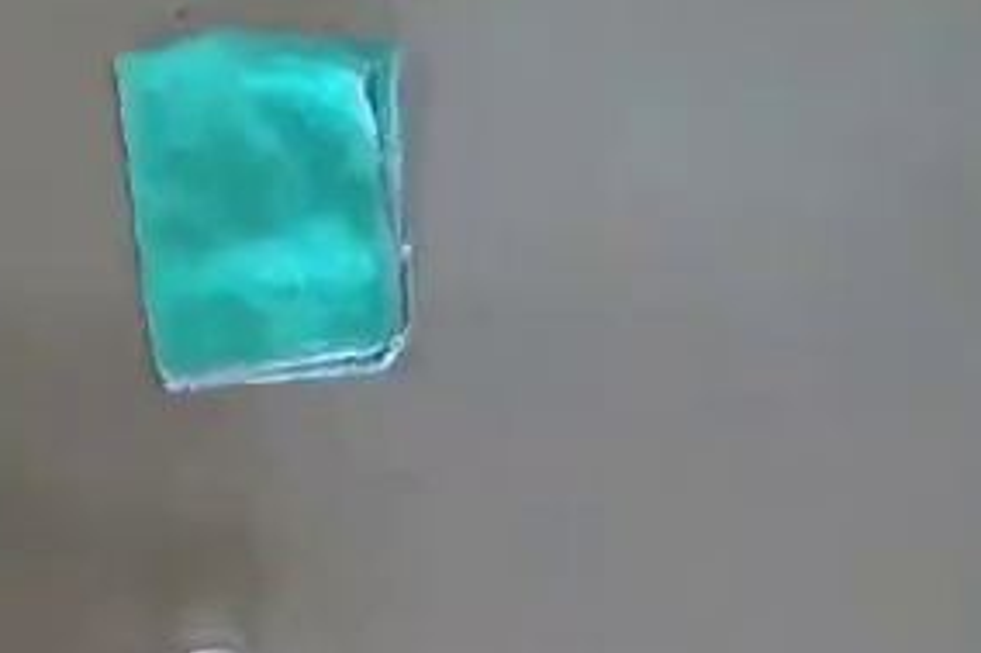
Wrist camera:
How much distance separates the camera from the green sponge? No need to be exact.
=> The green sponge is at a depth of 0.57 meters.
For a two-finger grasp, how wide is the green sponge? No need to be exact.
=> In reality, the green sponge is 0.11 meters wide.
